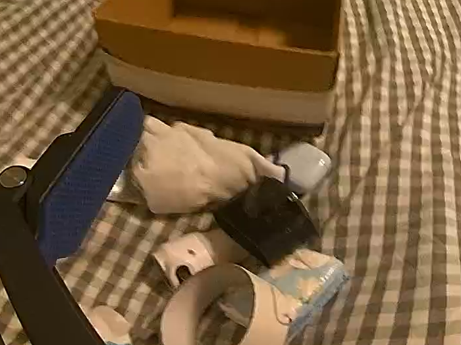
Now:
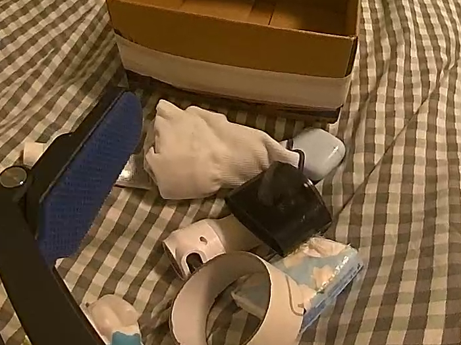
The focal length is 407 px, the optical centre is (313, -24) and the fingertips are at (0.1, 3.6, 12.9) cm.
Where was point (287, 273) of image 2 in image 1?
[273, 284]
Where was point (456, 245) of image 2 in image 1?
[440, 255]
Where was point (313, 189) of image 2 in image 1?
[298, 202]
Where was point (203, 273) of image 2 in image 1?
[191, 284]
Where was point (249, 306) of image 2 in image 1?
[237, 316]
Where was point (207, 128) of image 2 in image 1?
[194, 143]
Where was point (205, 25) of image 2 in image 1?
[191, 43]
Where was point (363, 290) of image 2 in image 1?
[348, 299]
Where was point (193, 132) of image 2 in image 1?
[180, 147]
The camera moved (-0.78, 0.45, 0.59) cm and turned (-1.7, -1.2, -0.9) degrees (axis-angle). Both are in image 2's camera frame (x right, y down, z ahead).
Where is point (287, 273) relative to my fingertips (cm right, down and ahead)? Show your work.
Match in image 1: (273, 284)
Lens distortion: too large to triangulate
Depth: about 20.3 cm
Right of the camera: about -1.6 cm
Down from the camera: about 18.5 cm
From the fingertips = (right, down, depth) - fingertips = (-1.6, 18.5, 20.3) - (0.1, 3.6, 12.9) = (-1.7, 14.9, 7.4) cm
Between the fingers? no
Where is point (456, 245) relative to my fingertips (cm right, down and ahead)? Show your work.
Match in image 1: (440, 255)
Lens distortion: too large to triangulate
Depth: about 20.2 cm
Right of the camera: about 9.0 cm
Down from the camera: about 16.9 cm
From the fingertips = (right, down, depth) - fingertips = (9.0, 16.9, 20.2) - (0.1, 3.6, 12.9) = (8.9, 13.3, 7.3) cm
Between the fingers? no
